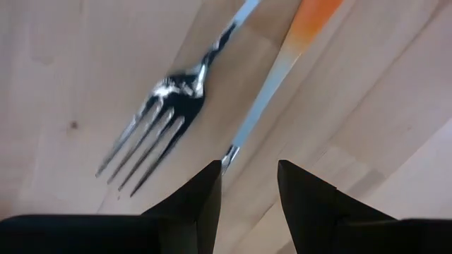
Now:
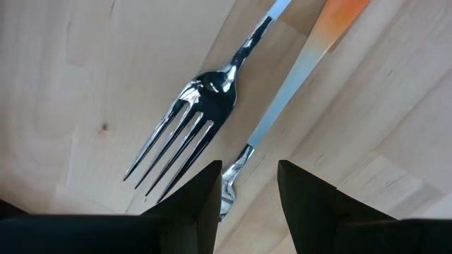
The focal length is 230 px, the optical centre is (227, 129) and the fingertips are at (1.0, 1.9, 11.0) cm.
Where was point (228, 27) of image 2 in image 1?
[197, 30]
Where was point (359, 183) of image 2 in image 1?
[318, 170]
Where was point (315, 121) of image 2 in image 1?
[278, 117]
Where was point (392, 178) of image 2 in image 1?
[344, 165]
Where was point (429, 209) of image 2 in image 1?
[374, 193]
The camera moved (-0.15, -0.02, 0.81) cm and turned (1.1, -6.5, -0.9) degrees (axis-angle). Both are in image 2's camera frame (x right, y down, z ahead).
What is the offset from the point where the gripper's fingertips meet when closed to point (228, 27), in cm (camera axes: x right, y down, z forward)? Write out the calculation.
Same point in image 1: (197, 30)
Lens distortion: small
Corrected for the turn = (197, 30) rotated by (-1.1, 6.5, 0.9) degrees = (225, 36)
Disparity in y = 36 - 27 = 9 px, too small to triangulate
Depth by eye ≈ 9.8 cm
Right of the camera = (x - centre x) * depth / focal length = (228 - 227) * 9.8 / 230 = 0.0 cm
Down from the camera = (y - centre y) * depth / focal length = (27 - 129) * 9.8 / 230 = -4.3 cm
Offset = (right, down, depth) - fingertips = (0.0, -4.3, 9.8) - (1.0, 1.9, 11.0) = (-1.0, -6.2, -1.2) cm
Between the fingers? no
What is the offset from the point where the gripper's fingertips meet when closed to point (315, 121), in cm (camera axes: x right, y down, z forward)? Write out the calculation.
Same point in image 1: (278, 117)
Lens distortion: small
Corrected for the turn = (278, 117) rotated by (-1.1, 6.5, 0.9) degrees = (306, 122)
Disparity in x = 306 - 315 = -9 px, too small to triangulate
Depth by eye ≈ 10.8 cm
Right of the camera = (x - centre x) * depth / focal length = (315 - 227) * 10.8 / 230 = 4.1 cm
Down from the camera = (y - centre y) * depth / focal length = (121 - 129) * 10.8 / 230 = -0.4 cm
Offset = (right, down, depth) - fingertips = (4.1, -0.4, 10.8) - (1.0, 1.9, 11.0) = (3.1, -2.3, -0.2) cm
Between the fingers? no
